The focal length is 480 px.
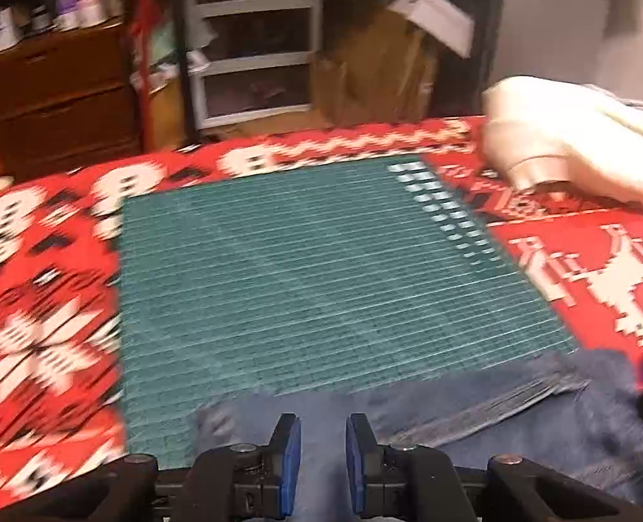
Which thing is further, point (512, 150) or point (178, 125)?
point (178, 125)

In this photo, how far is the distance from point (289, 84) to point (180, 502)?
5.735 feet

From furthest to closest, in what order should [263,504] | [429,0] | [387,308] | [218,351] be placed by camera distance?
[429,0] → [387,308] → [218,351] → [263,504]

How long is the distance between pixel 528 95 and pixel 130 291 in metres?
0.430

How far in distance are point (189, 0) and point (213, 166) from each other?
4.012 ft

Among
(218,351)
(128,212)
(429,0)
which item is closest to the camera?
(218,351)

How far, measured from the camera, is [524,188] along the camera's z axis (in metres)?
0.440

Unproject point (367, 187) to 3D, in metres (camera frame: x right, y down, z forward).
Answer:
(0.042, -0.069, 0.442)

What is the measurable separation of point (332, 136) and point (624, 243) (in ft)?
1.071

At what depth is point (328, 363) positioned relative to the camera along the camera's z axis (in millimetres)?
287

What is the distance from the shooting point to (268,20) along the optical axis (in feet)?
4.947

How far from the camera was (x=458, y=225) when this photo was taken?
0.398m

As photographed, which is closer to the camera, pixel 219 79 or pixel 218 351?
pixel 218 351

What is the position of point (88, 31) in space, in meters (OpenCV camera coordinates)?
(-0.659, -0.675, 1.147)

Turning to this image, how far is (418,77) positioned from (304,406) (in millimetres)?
1445

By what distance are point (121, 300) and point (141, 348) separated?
5.1cm

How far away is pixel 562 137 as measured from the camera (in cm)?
42.6

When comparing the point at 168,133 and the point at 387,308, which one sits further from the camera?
the point at 168,133

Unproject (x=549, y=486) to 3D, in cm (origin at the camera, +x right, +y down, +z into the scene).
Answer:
(4.4, 4.2, 7.6)

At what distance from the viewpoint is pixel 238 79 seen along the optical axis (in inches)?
63.20

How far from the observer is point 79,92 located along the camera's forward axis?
1.251 meters

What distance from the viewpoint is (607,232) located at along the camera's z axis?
40.6cm

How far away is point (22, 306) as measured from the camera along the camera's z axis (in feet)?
1.042
